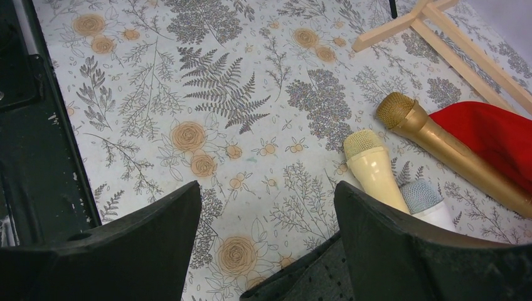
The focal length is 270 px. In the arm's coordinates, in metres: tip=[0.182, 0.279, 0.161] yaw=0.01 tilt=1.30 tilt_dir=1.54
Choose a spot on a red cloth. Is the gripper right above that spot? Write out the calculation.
Red cloth: at (495, 141)
Spot straight below the gripper: (247, 230)
Error right in the picture: about 0.317 m
Error up in the picture: about 0.112 m
Picture right, in the arm's axes = (cos(yaw), sin(yaw)) = (cos(0.01), sin(0.01)) = (1.000, 0.010)
Picture up, in the arm's axes = (-sin(yaw), cos(yaw)) = (-0.010, 1.000)
Move = error right * picture right + error up * picture up = 0.317 * (1.000, 0.010) + 0.112 * (-0.010, 1.000) = (0.316, 0.115) m
New position = tip + move = (0.182, 0.279) + (0.316, 0.115) = (0.498, 0.394) m
Distance to move = sqrt(0.316^2 + 0.115^2) = 0.336 m
Lined up (within 0.02 m)? 0.336 >= 0.02, so no
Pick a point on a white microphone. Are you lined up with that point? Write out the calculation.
White microphone: at (426, 200)
Spot straight below the gripper: (247, 230)
Error right in the picture: about 0.188 m
Error up in the picture: about 0.027 m
Picture right, in the arm's axes = (cos(yaw), sin(yaw)) = (cos(0.01), sin(0.01)) = (1.000, 0.010)
Picture up, in the arm's axes = (-sin(yaw), cos(yaw)) = (-0.010, 1.000)
Move = error right * picture right + error up * picture up = 0.188 * (1.000, 0.010) + 0.027 * (-0.010, 1.000) = (0.188, 0.029) m
New position = tip + move = (0.182, 0.279) + (0.188, 0.029) = (0.370, 0.308) m
Distance to move = sqrt(0.188^2 + 0.029^2) = 0.190 m
Lined up (within 0.02 m)? 0.190 >= 0.02, so no
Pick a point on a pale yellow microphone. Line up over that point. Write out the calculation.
Pale yellow microphone: at (376, 169)
Spot straight below the gripper: (247, 230)
Error right in the picture: about 0.136 m
Error up in the picture: about 0.061 m
Picture right, in the arm's axes = (cos(yaw), sin(yaw)) = (cos(0.01), sin(0.01)) = (1.000, 0.010)
Picture up, in the arm's axes = (-sin(yaw), cos(yaw)) = (-0.010, 1.000)
Move = error right * picture right + error up * picture up = 0.136 * (1.000, 0.010) + 0.061 * (-0.010, 1.000) = (0.135, 0.062) m
New position = tip + move = (0.182, 0.279) + (0.135, 0.062) = (0.317, 0.341) m
Distance to move = sqrt(0.135^2 + 0.062^2) = 0.149 m
Lined up already (within 0.02 m)? 0.149 >= 0.02, so no
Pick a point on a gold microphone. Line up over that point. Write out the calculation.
Gold microphone: at (452, 153)
Spot straight below the gripper: (247, 230)
Error right in the picture: about 0.253 m
Error up in the picture: about 0.093 m
Picture right, in the arm's axes = (cos(yaw), sin(yaw)) = (cos(0.01), sin(0.01)) = (1.000, 0.010)
Picture up, in the arm's axes = (-sin(yaw), cos(yaw)) = (-0.010, 1.000)
Move = error right * picture right + error up * picture up = 0.253 * (1.000, 0.010) + 0.093 * (-0.010, 1.000) = (0.252, 0.096) m
New position = tip + move = (0.182, 0.279) + (0.252, 0.096) = (0.434, 0.375) m
Distance to move = sqrt(0.252^2 + 0.096^2) = 0.270 m
Lined up already (within 0.02 m)? 0.270 >= 0.02, so no
